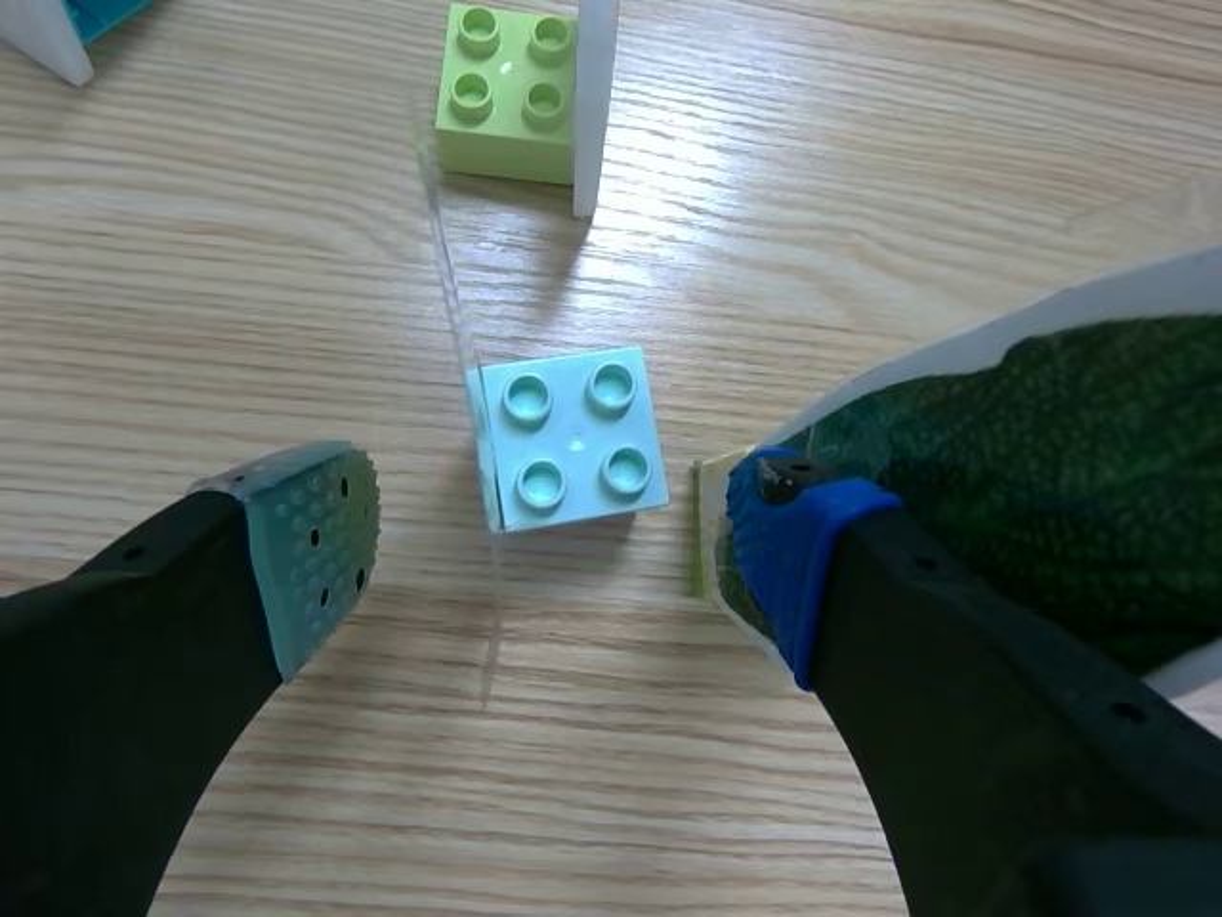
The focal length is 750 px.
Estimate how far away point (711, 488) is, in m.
0.188
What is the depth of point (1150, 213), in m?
0.226
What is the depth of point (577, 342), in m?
0.190
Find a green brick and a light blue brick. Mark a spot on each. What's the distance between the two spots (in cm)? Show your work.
Green brick: pixel (506, 65), depth: about 17.2 cm
Light blue brick: pixel (569, 461), depth: about 15.4 cm
Offset in the image plane: about 9.3 cm
Depth offset = 17.2 - 15.4 = 1.8 cm
Total distance = sqrt(offset in the image plane^2 + depth offset^2) = sqrt(9.3^2 + 1.8^2) = 9.5 cm
